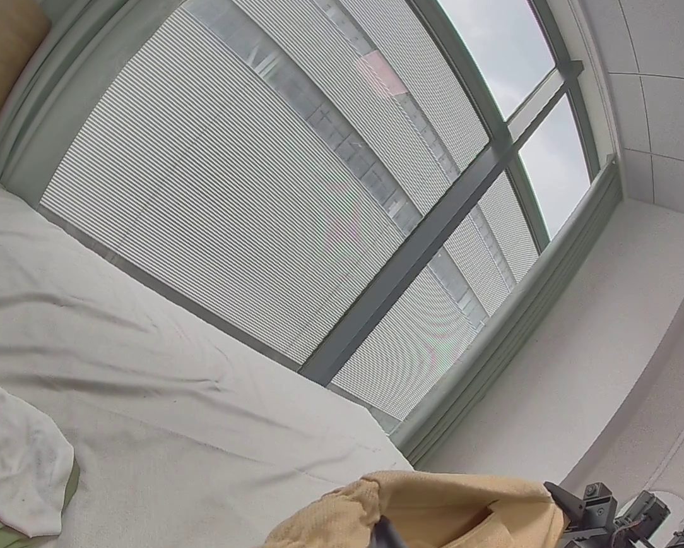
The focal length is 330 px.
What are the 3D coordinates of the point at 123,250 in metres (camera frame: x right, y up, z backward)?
(-0.775, 0.110, -1.052)

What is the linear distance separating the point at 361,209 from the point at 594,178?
6.652 feet

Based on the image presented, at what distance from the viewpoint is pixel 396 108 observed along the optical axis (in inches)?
55.87

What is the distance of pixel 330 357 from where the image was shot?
152.5 centimetres

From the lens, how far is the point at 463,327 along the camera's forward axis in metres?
1.893

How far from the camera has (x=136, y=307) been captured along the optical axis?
812mm

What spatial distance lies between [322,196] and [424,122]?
62.5cm

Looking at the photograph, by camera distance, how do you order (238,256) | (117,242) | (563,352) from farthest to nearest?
(563,352) → (238,256) → (117,242)

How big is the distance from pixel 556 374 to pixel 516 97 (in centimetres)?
171.3

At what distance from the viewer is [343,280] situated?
155.3 cm

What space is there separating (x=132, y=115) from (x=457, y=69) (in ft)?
4.621

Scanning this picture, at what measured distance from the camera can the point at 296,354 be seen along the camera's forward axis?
153.0 cm

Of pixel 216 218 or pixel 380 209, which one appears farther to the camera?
pixel 380 209

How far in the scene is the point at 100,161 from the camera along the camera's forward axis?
946 millimetres

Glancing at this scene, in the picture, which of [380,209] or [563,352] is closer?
[380,209]

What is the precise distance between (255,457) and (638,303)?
8.003 feet

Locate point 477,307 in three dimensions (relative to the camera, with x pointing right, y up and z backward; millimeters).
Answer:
(821, -180, -1898)

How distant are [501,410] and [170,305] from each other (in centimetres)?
198.3

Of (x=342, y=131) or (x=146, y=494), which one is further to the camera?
(x=342, y=131)

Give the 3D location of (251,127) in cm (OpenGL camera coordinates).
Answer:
(-32.8, 54.7, -117.2)

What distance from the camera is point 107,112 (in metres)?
0.916

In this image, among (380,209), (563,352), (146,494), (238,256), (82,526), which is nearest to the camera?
(82,526)

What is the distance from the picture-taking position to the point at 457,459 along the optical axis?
182.1 centimetres
